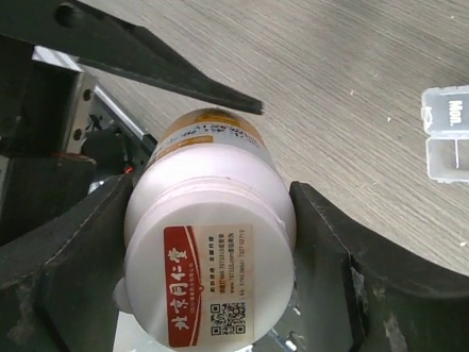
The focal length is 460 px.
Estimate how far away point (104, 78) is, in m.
0.602
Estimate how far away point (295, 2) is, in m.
0.369
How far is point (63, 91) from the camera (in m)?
0.212
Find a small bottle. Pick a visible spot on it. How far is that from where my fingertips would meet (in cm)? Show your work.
Where the fingertips would meet: at (209, 186), depth ≈ 14.9 cm
Small bottle: at (204, 287), depth ≈ 11.1 cm
Ahead = object depth - fingertip depth = 11.1 - 14.9 = -3.8 cm
Right of the fingertips ≈ 0.0 cm
Down from the fingertips ≈ 2.0 cm
Straight-line distance = sqrt(ahead^2 + right^2 + down^2) = sqrt((-3.8)^2 + 0.0^2 + 2.0^2) = 4.3 cm
